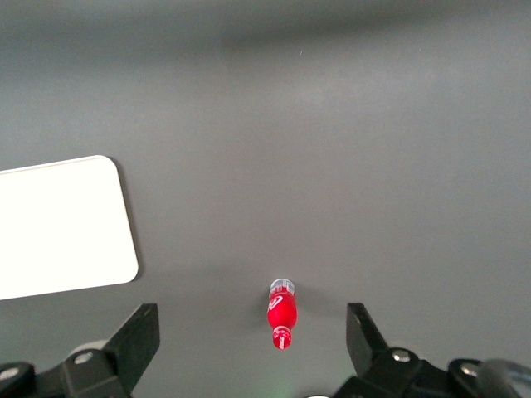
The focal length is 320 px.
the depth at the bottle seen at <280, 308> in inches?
22.7 in

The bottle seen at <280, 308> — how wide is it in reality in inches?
2.1 in

